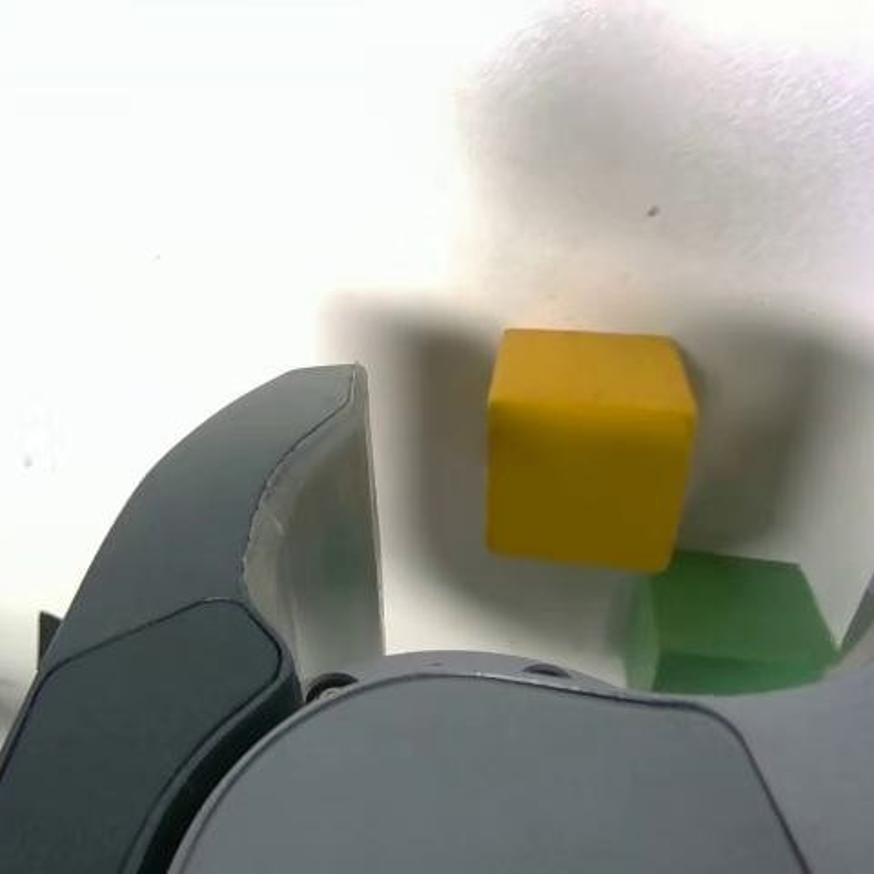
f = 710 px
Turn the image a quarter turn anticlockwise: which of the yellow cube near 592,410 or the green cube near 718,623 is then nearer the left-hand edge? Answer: the yellow cube
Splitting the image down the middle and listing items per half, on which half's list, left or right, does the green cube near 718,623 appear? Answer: right
